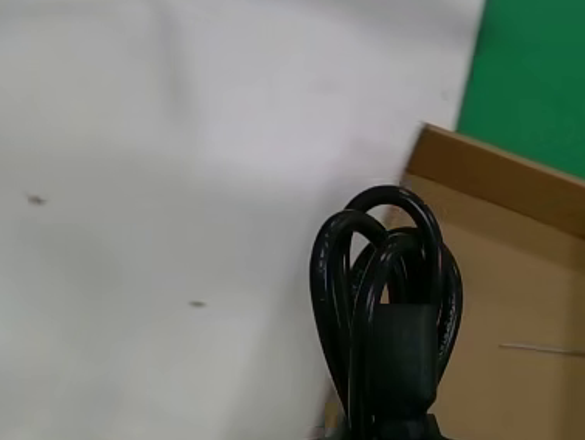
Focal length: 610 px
How far away from the viewer does point 2,234 sit?
[A] 82 millimeters [B] 874 millimeters [C] 398 millimeters [D] 181 millimeters
Answer: C
Compute the depth of point 324,11 in camera coordinates.
[A] 543 millimeters [B] 321 millimeters
Answer: A
I'm trying to figure out if point 466,275 or point 48,437 is closer to the camera. Which?
[A] point 466,275 [B] point 48,437
Answer: B
What's the depth to point 113,361?
[A] 359 millimeters [B] 209 millimeters
Answer: A
What is the distance between the camera and point 457,143?
[A] 169 millimeters [B] 418 millimeters [C] 266 millimeters [D] 107 millimeters
Answer: B
Distance from point 324,11 to point 523,217?
[A] 169 millimeters [B] 255 millimeters
Answer: B
